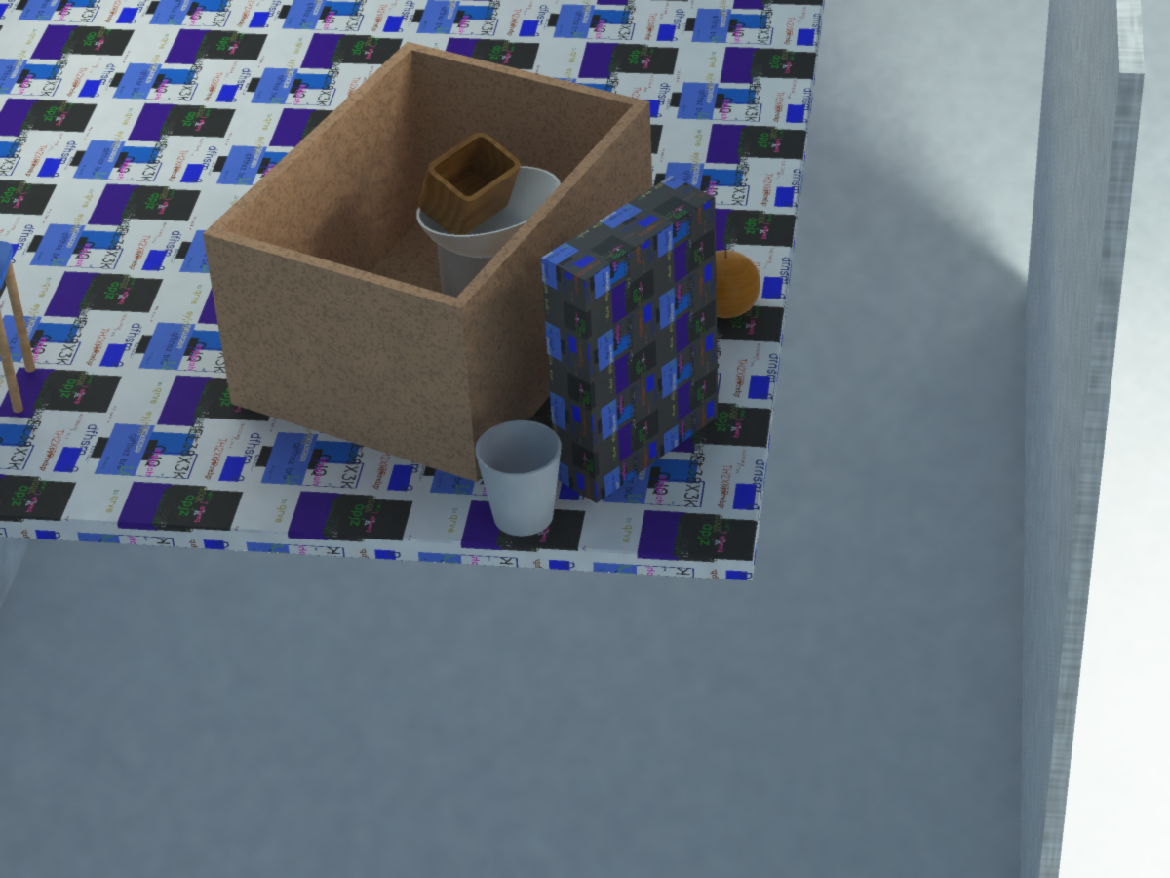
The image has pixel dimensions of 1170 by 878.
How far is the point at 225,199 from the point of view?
3.090m

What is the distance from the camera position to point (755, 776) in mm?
3429

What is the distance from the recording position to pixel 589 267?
248.6cm

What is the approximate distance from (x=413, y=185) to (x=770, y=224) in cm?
40.7

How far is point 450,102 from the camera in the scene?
292.7cm

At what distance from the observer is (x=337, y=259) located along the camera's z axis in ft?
9.477

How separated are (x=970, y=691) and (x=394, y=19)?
1165 mm

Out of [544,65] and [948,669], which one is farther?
[948,669]

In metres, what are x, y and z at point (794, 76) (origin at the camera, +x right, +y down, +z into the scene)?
(0.256, -0.443, 3.241)

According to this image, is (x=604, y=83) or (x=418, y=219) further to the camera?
(x=604, y=83)

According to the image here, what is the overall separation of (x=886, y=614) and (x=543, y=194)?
1.067 meters

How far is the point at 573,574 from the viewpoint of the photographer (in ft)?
12.271

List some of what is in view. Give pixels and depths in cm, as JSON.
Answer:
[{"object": "box", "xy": [632, 336], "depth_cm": 256.6}, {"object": "bin", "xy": [469, 183], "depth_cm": 284.3}]

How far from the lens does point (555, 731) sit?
3.506 meters

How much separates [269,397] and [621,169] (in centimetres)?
44.0

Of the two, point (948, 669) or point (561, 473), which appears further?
point (948, 669)

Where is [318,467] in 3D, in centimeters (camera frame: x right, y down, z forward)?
(-27.3, 2.9, 270.9)

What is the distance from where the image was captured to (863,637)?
11.866 feet
